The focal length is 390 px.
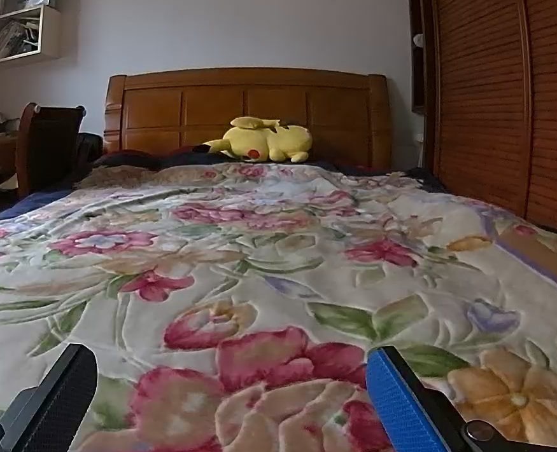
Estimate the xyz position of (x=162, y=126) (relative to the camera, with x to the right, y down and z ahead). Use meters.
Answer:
(-0.491, -0.431, 1.627)

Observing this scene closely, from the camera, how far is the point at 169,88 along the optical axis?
1633 millimetres

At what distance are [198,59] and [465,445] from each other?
1.84m

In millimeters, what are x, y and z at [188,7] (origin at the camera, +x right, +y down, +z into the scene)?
(-396, -1033, 1635)

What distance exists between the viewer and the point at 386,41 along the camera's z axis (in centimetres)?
175.7

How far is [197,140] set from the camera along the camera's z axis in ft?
5.41

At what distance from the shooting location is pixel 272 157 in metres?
1.50

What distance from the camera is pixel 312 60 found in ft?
5.70

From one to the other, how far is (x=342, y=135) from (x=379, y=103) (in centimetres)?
24.8

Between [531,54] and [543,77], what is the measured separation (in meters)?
0.08

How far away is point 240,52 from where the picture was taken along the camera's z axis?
5.557 feet

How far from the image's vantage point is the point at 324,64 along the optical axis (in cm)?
174.7

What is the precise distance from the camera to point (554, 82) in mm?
747

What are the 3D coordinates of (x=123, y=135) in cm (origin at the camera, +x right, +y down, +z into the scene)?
(-66.4, -39.6, 160.1)

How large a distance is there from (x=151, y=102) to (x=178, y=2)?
52.6cm

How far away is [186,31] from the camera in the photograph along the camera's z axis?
165.3 cm
